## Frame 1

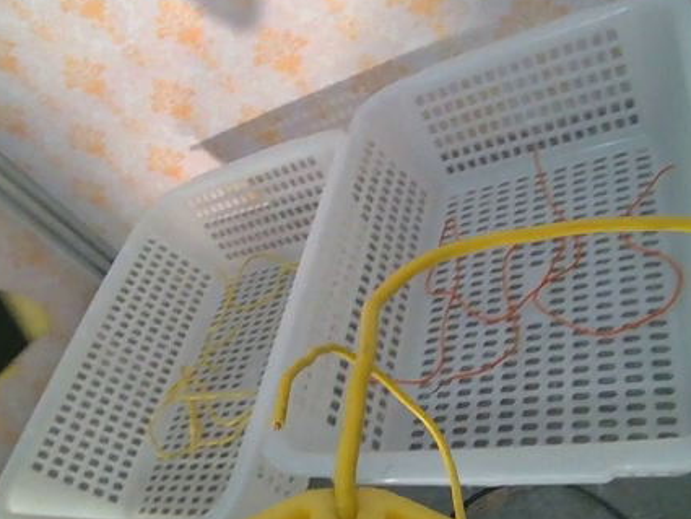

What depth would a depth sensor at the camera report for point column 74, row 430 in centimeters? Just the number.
53.4
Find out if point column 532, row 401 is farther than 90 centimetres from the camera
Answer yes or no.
no
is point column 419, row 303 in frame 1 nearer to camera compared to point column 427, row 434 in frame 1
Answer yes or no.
no
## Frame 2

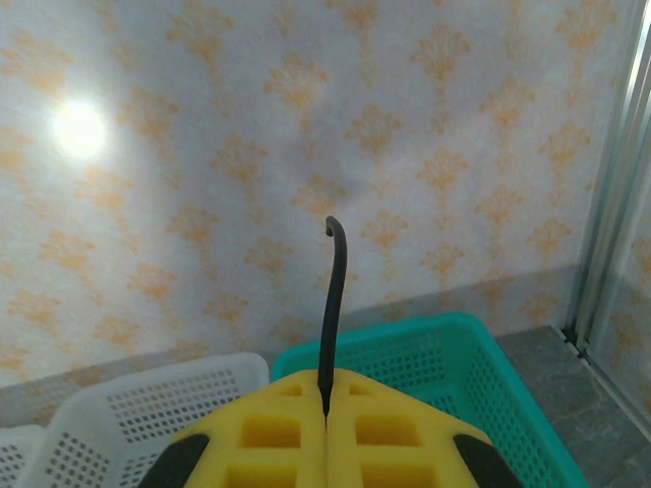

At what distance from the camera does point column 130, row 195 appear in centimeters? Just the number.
41.3
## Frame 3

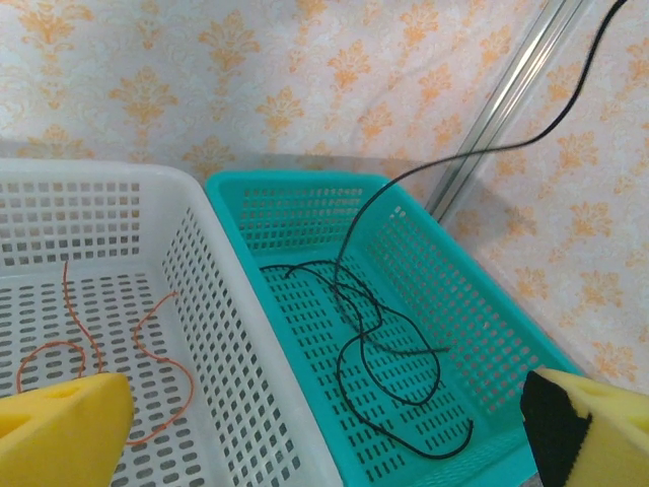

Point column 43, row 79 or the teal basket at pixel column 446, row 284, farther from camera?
teal basket at pixel column 446, row 284
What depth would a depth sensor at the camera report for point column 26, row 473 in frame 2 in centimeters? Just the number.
41.2
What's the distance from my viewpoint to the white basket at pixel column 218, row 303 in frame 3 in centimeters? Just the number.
32.0
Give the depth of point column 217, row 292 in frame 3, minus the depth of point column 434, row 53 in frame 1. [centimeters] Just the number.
-23.2
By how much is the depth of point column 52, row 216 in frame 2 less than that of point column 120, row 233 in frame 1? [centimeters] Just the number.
45.5
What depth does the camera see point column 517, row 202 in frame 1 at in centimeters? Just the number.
52.4
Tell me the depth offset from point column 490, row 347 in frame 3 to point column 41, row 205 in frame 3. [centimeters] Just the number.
-7.0
